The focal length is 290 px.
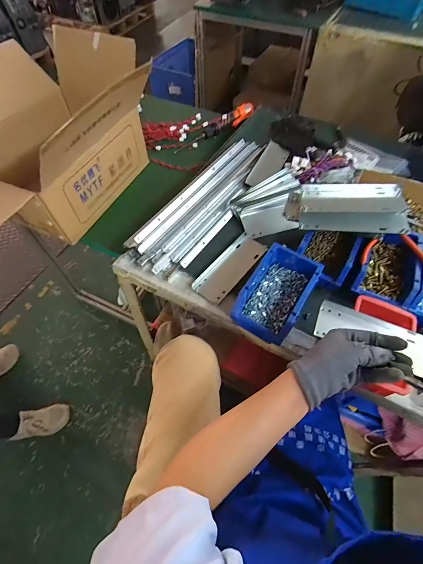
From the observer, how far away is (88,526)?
37.09 inches

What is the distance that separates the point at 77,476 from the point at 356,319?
1.104m

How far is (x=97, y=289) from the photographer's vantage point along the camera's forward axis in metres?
1.532

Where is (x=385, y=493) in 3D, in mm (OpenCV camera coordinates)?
(601, 730, 986)

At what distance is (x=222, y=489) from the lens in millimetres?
314

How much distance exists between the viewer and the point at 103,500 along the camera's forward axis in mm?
974

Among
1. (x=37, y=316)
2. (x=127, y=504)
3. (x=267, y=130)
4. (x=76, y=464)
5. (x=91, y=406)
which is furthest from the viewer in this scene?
(x=37, y=316)

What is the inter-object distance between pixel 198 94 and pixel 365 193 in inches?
68.10

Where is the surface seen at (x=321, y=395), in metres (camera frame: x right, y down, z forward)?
(0.138, 0.142, 0.357)

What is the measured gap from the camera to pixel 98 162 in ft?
2.232

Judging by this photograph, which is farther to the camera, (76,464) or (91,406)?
(91,406)

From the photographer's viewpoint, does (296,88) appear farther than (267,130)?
Yes

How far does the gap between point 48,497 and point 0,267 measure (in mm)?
1203

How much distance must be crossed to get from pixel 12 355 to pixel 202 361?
3.735 ft

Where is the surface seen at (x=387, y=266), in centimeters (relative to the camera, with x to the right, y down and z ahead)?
(35.1, -3.0, 57.0)

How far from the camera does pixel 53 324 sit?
1326 millimetres

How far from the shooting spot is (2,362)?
1.171m

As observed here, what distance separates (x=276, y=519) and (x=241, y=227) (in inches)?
20.28

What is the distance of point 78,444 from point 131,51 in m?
1.262

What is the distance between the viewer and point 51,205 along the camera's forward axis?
2.002 ft

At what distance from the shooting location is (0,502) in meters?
0.981

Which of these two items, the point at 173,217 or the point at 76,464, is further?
the point at 76,464

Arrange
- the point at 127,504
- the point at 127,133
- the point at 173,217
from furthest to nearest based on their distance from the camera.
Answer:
the point at 127,133 > the point at 173,217 > the point at 127,504
